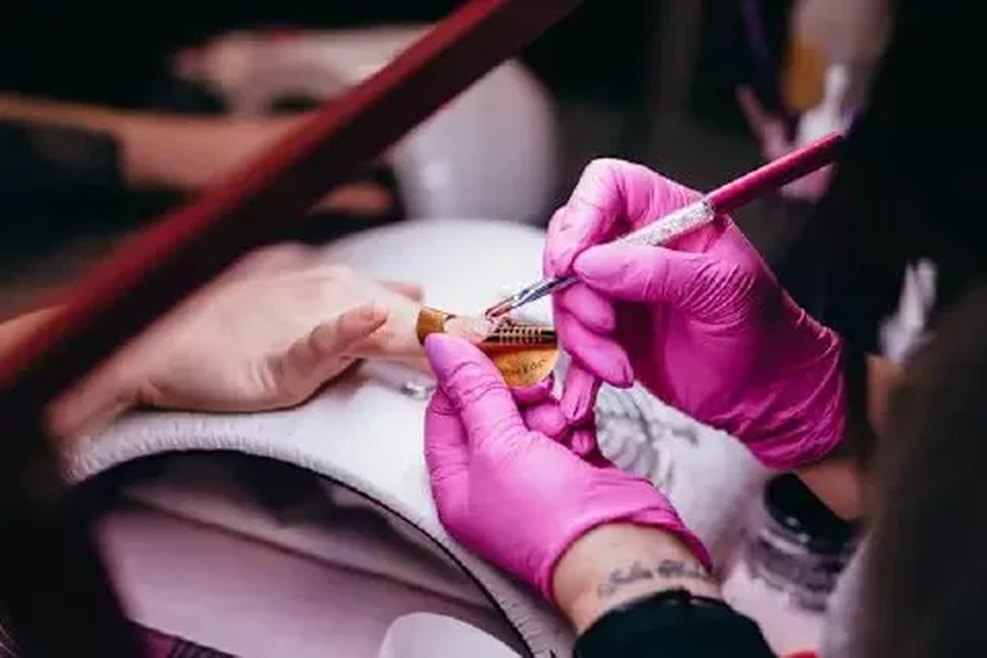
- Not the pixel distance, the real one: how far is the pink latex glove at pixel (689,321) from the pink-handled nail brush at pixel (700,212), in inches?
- 2.0 inches or so.
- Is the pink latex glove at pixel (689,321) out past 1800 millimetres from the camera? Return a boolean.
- False
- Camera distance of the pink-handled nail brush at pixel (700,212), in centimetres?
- The camera is 85.6 centimetres from the pink-handled nail brush at pixel (700,212).
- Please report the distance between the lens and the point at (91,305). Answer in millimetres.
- About 701 millimetres from the camera.
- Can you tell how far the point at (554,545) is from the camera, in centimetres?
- The depth is 84.6 centimetres.
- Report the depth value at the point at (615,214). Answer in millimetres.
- Close to 864 millimetres.
